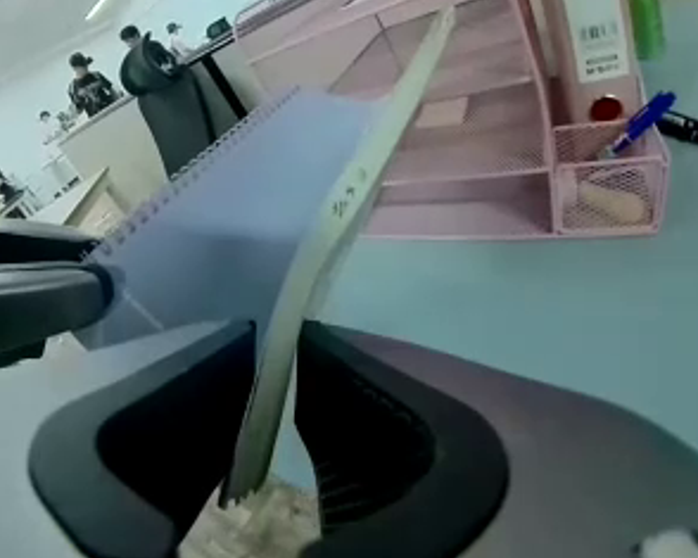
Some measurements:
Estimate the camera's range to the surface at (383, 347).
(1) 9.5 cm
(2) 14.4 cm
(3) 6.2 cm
(1) 9.5 cm
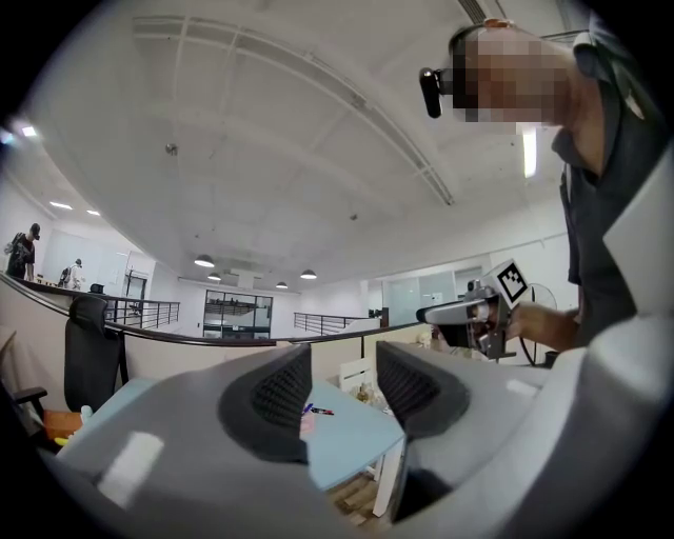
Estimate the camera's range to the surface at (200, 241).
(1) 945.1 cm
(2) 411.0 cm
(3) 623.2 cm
(2) 411.0 cm
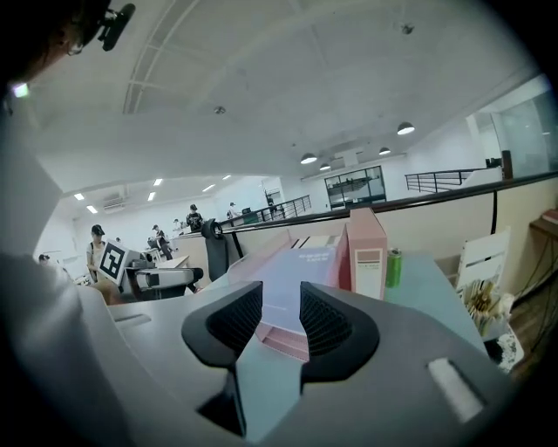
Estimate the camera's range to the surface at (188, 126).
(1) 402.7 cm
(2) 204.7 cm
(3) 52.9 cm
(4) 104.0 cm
(2) 204.7 cm
